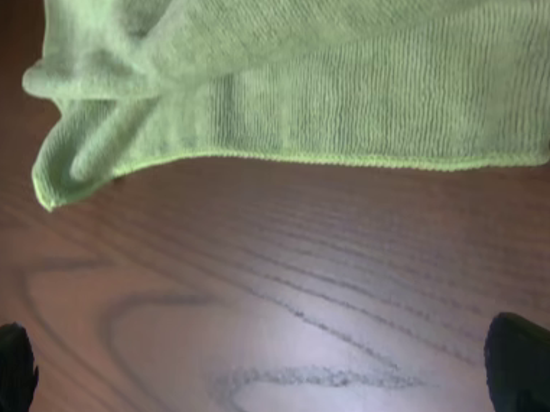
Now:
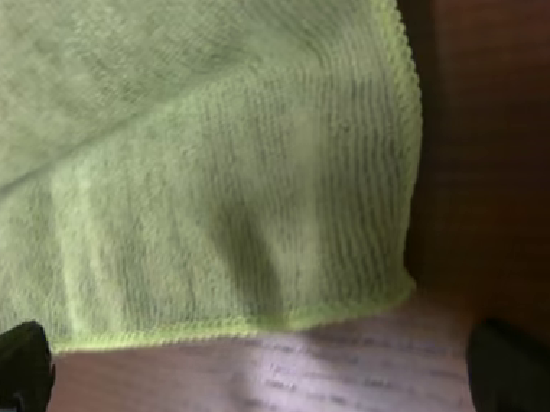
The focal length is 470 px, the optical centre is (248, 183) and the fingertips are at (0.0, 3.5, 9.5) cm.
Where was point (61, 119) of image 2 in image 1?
[343, 27]
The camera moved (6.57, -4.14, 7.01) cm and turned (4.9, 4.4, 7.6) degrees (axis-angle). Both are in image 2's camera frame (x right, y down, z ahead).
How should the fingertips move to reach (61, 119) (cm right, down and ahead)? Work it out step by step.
Match in image 1: (343, 27)
Lens distortion: small
Without the rotation = (343, 27) rotated by (-4.9, -4.4, -7.6) degrees = (286, 63)
Disparity in x = 286 - 61 = 225 px
Pixels from centre = 286 - 248 = 38 px
Depth = (focal length × move right - pixels from centre × move ahead) / disparity = (470 × 6.57 - 38 × 7.01) / 225 = (3087.9 - 266.38) / 225 = 2821.52 / 225 = 12.5 cm
Right of the camera = (x - centre x) × depth / focal length = (61 - 248) × 12.5 / 470 = -5.0 cm
Down from the camera = (y - centre y) × depth / focal length = (119 - 183) × 12.5 / 470 = -1.7 cm
Offset = (right, down, depth) - fingertips = (-5.0, -1.7, 12.5) - (0.0, 3.5, 9.5) = (-5.0, -5.2, 3.0) cm
Would the fingertips close on that exact spot? no
